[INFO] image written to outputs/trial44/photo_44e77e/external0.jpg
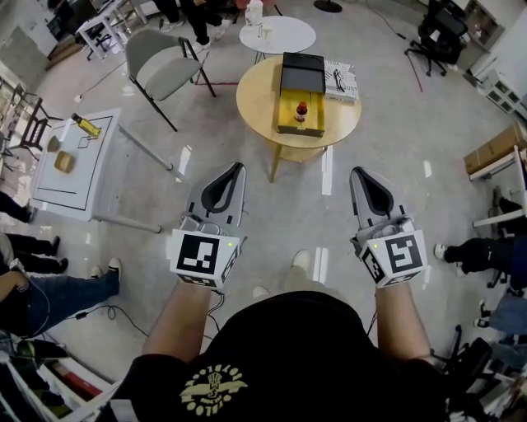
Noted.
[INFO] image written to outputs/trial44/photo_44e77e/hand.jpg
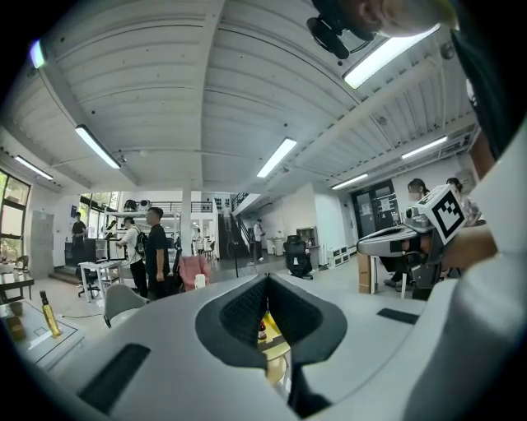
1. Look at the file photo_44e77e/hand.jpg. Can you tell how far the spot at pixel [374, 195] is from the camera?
4.05 m.
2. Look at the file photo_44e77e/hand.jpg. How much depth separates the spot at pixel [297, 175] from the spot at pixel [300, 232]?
0.62 m.
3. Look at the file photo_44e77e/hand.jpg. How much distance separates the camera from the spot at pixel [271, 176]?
3.62 m.
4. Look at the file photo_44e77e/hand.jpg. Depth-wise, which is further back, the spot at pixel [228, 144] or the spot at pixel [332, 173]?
The spot at pixel [332, 173].
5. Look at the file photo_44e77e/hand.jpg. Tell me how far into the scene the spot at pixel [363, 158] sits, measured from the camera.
2.71 m.
